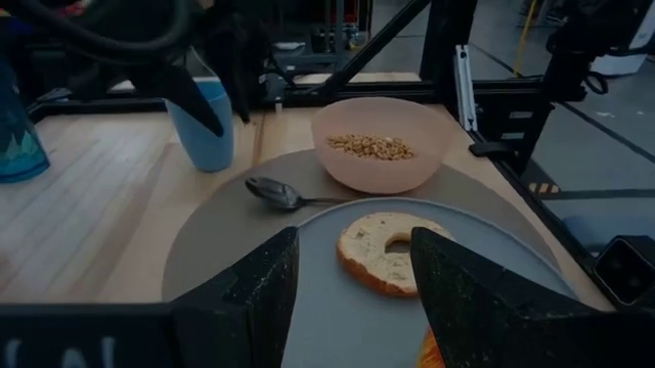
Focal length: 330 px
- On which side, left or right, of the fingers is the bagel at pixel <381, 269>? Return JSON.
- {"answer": "right"}
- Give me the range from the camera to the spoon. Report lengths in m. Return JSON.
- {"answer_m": 0.375}
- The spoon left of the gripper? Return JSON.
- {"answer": true}
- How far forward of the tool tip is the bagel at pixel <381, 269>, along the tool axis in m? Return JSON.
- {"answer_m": 0.144}
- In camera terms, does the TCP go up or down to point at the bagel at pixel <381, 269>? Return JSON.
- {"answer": "down"}
